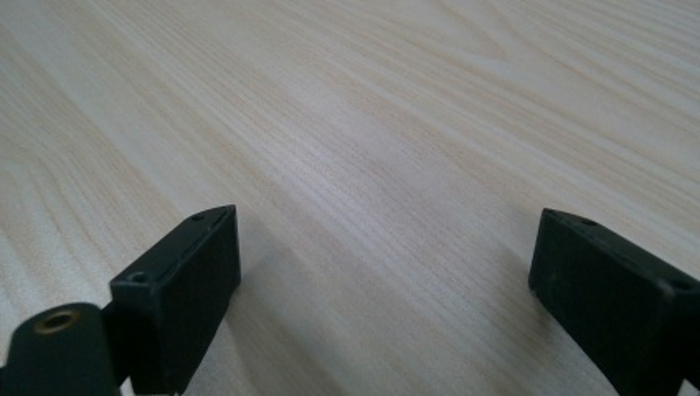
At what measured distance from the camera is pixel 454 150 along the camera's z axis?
0.12 meters

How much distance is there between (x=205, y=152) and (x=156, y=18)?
0.08m

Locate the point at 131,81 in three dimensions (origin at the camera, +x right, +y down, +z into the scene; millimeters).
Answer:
(-86, -46, 140)

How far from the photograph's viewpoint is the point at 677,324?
2.15 inches

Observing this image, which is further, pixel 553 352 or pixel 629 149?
pixel 629 149

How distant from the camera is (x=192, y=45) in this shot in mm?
150

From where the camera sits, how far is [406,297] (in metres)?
0.10

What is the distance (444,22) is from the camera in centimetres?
15.7

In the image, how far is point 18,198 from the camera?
4.56 inches

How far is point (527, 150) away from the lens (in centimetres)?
12.5

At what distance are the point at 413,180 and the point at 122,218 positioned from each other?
0.306 feet

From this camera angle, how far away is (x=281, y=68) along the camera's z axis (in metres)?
0.14

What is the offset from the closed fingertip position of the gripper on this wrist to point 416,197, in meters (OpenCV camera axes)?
(0.013, -0.007, 0.003)

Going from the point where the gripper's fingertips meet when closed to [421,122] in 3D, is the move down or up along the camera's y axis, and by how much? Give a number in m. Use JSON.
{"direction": "up", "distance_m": 0.034}

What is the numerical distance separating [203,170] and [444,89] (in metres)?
0.09

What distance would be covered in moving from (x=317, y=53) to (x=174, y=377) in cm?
12.5

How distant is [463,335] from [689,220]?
83 mm

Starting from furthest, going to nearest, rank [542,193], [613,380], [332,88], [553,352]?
1. [332,88]
2. [542,193]
3. [553,352]
4. [613,380]

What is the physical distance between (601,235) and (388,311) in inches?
2.11

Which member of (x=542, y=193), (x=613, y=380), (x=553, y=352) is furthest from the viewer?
(x=542, y=193)

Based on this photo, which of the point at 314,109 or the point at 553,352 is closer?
the point at 553,352

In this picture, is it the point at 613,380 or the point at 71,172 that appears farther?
the point at 71,172

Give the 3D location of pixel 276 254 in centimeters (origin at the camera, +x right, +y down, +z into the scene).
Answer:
(-2.2, 1.7, 10.7)

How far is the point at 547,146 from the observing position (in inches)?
4.94

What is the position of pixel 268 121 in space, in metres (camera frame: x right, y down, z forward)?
(-0.029, -0.028, 0.130)

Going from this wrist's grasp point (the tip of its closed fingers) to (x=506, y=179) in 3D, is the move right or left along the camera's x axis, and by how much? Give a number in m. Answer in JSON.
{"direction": "right", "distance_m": 0.043}

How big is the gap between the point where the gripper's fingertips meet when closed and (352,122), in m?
0.04
